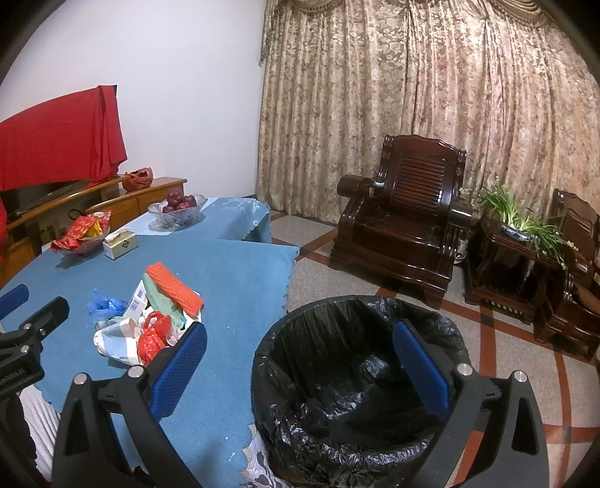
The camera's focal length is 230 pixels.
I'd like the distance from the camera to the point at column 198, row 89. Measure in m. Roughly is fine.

1.6 m.

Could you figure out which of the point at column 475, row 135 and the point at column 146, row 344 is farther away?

The point at column 475, row 135.

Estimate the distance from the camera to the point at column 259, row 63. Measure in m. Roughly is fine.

2.1 m.

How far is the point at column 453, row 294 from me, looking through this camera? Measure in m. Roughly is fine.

1.3 m.

